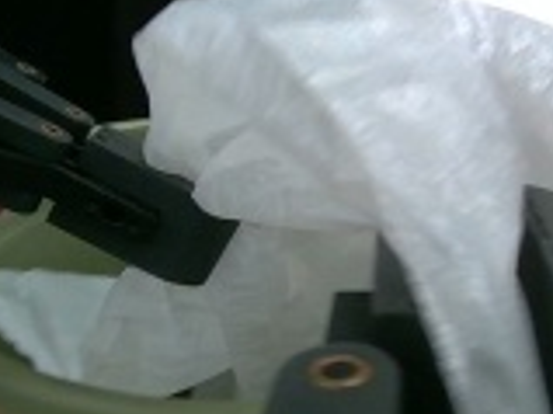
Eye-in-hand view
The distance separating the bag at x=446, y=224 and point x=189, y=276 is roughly 11 centimetres.
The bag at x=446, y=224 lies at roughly 9 centimetres from the camera.
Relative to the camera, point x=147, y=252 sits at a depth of 19 centimetres.
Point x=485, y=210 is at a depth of 9 centimetres.
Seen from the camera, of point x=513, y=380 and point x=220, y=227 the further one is point x=220, y=227.
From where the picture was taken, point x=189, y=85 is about 17 centimetres away.
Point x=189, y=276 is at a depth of 19 centimetres.
